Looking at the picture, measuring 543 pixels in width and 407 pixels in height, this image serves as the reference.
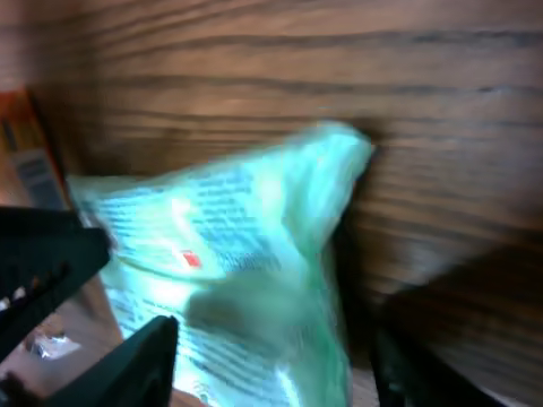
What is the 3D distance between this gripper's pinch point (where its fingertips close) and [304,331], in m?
0.008

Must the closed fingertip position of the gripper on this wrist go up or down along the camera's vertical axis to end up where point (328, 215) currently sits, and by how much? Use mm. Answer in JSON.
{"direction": "up", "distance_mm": 32}

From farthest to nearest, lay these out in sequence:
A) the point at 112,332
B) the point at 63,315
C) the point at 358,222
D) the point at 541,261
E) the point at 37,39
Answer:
the point at 63,315 > the point at 112,332 > the point at 37,39 > the point at 358,222 > the point at 541,261

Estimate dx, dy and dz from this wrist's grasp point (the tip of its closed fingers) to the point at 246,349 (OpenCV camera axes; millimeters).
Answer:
(-9, 10, 16)

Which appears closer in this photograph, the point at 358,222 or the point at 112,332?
the point at 358,222

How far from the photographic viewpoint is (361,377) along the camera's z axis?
0.106 metres

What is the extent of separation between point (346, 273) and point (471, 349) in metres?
0.033

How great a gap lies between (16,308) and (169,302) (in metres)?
0.048

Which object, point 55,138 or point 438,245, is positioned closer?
point 438,245

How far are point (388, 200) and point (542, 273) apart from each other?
0.104 ft

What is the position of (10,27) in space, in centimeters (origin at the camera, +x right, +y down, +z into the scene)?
(-10.7, -7.2, 15.1)

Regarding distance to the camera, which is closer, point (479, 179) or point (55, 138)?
point (479, 179)

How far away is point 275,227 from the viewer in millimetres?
90

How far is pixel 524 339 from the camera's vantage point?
7.5cm

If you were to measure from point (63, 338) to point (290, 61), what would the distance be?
20.3cm

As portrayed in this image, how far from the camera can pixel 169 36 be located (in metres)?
0.102

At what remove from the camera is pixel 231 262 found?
104mm

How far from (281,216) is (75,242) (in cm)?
8.4

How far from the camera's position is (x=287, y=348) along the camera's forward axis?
10.0cm

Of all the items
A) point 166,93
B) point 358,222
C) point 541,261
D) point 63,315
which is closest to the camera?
point 541,261

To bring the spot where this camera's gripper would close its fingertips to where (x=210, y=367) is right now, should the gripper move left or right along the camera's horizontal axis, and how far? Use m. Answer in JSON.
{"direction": "left", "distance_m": 0.022}

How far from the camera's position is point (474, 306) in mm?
79

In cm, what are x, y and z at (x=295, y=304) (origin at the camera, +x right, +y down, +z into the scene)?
(0.6, 2.6, 9.6)

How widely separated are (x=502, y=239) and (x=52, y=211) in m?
0.148

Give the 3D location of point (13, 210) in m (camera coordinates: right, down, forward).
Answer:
(-0.090, 0.003, 0.129)

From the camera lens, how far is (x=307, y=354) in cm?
9.7

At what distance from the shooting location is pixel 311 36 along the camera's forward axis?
78 mm
